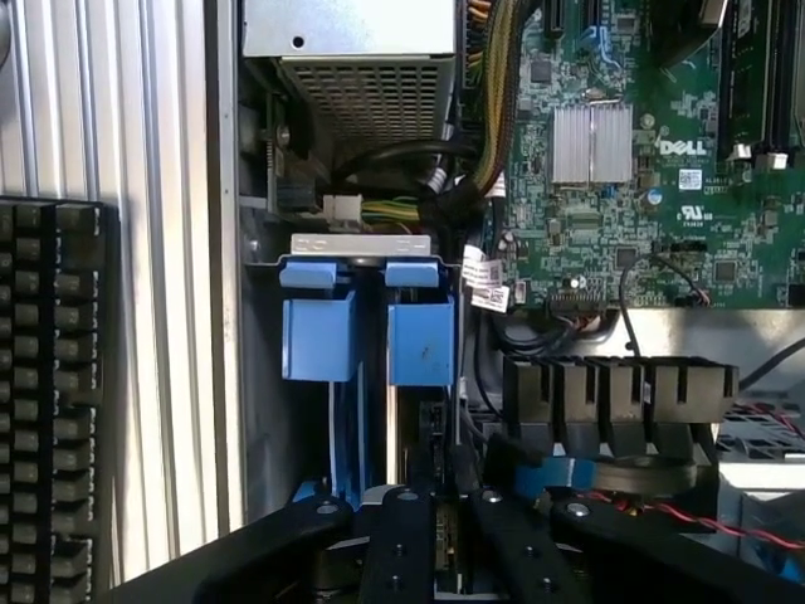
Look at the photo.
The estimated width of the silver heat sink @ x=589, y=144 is 4.4 centimetres.
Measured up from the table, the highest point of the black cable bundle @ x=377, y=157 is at 10.1 centimetres.
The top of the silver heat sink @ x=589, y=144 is 2.6 centimetres above the table.
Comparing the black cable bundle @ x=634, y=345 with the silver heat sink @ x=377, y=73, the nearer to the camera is the silver heat sink.
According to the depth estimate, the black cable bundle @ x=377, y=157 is 21.4 centimetres from the camera.
